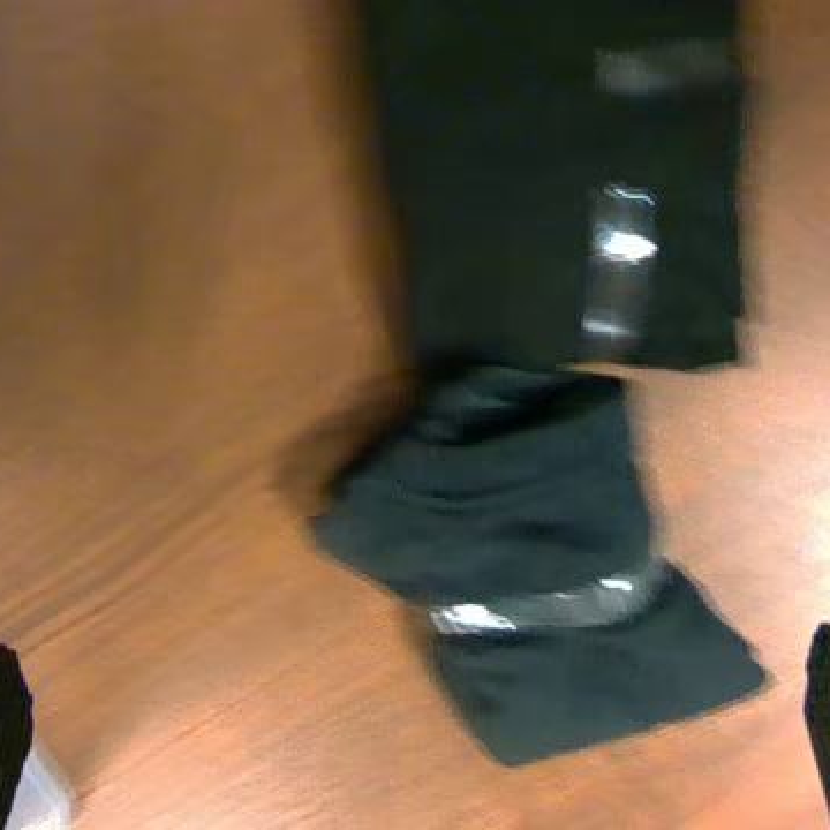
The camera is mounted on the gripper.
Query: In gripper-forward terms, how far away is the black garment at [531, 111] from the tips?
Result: About 19.6 centimetres.
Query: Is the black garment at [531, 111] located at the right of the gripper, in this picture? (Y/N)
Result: Y.
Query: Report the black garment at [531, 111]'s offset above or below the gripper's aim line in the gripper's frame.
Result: 5.9 centimetres up.
